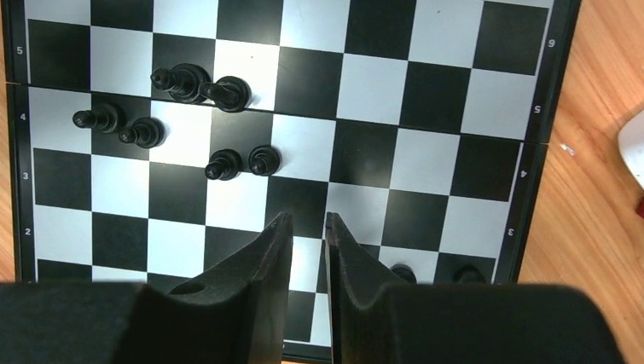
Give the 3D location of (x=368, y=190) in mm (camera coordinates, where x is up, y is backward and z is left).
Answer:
(-4, -190, -24)

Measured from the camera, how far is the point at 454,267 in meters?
0.198

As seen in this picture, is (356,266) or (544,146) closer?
(356,266)

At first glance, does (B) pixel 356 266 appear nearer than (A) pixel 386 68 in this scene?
Yes

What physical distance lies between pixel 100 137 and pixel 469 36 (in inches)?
7.58

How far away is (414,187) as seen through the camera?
18.9 cm

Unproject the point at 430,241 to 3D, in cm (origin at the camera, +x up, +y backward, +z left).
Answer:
(-3.2, -19.5, -5.8)

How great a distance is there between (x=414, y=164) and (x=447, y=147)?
0.018 m

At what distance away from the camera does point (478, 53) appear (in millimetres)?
175

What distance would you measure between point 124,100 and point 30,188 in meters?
0.074

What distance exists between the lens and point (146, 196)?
7.67 inches

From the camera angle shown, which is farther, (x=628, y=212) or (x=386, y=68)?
(x=628, y=212)

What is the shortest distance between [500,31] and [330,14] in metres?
0.082

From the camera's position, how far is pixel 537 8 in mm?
170

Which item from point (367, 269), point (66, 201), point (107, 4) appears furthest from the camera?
point (66, 201)

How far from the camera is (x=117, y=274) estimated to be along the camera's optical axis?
20.5 centimetres

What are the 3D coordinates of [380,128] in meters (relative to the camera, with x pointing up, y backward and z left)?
(0.027, -0.183, -0.029)

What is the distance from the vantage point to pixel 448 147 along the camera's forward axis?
185 millimetres

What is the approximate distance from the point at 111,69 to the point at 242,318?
0.168 metres

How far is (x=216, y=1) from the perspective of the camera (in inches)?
6.81

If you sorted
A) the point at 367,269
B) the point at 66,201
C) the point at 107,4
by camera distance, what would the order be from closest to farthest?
1. the point at 367,269
2. the point at 107,4
3. the point at 66,201

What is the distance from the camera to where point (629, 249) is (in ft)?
0.691

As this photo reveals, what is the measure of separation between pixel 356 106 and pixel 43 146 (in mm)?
165
